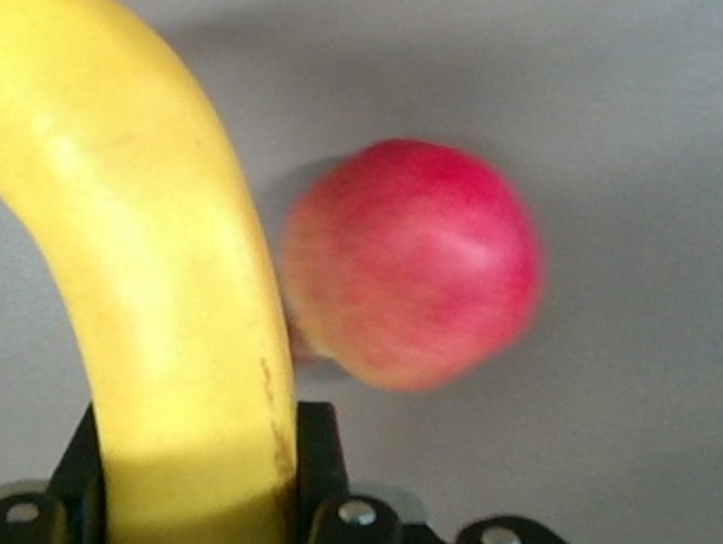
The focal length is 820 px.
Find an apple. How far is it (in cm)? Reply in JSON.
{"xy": [406, 246], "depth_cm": 22.4}
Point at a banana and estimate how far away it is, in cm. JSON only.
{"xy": [26, 70], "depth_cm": 12.7}
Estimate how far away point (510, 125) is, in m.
0.292
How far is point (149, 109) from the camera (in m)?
0.128
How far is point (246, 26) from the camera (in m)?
0.297
